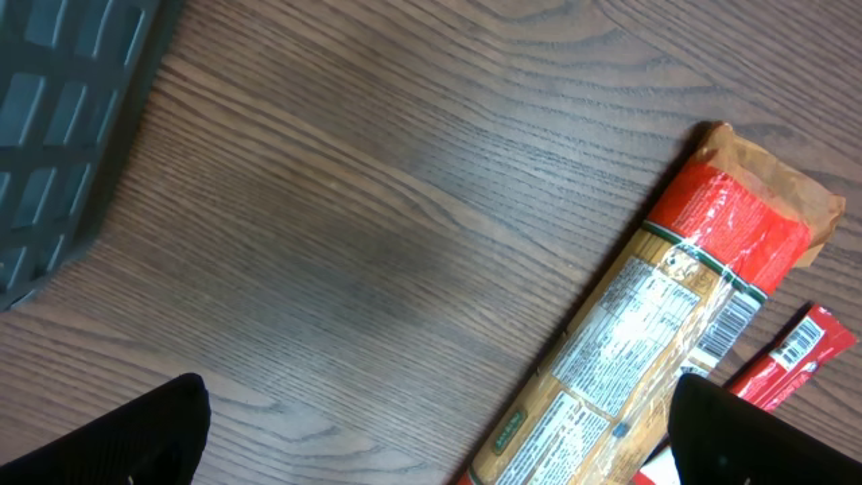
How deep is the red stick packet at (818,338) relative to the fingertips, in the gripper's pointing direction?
About 14.8cm.
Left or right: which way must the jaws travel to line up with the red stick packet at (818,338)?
Right.
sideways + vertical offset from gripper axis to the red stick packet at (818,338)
24.3cm right; 10.1cm down.
